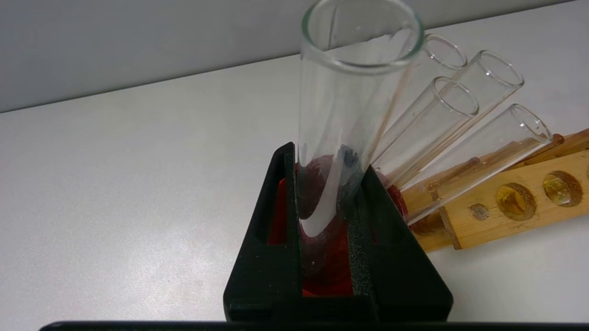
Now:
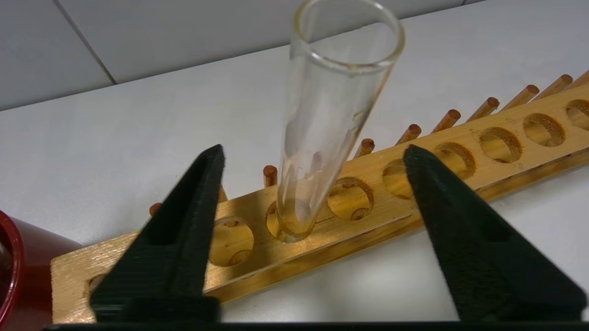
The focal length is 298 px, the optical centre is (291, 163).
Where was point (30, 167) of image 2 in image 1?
[272, 116]
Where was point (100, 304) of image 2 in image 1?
on the gripper
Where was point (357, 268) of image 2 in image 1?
[565, 223]
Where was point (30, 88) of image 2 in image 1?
[262, 47]
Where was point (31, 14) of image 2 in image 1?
out of view
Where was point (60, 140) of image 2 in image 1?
[290, 95]
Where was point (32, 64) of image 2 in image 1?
[279, 27]
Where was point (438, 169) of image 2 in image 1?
on the gripper
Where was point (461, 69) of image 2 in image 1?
out of view
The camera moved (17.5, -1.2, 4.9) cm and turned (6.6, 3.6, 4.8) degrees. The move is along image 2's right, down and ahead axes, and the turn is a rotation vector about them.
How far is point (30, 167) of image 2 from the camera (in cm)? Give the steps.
In image 1: (272, 116)
Lens distortion: small
Without the rotation = (272, 116) rotated by (-6.6, -3.6, -4.8) degrees = (251, 153)
Disparity in x = 251 - 30 = 221 px
Pixels from centre = 251 - 291 = -40 px
Depth = (focal length × move right - pixels from centre × move ahead) / disparity = (298 × 17.5 - (-40) × 4.9) / 221 = (5215 - (-196)) / 221 = 5411 / 221 = 24.5 cm
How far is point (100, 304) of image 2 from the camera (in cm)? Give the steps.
In image 1: it moves with the camera, so can't triangulate
Estimated depth ≈ 6.0 cm
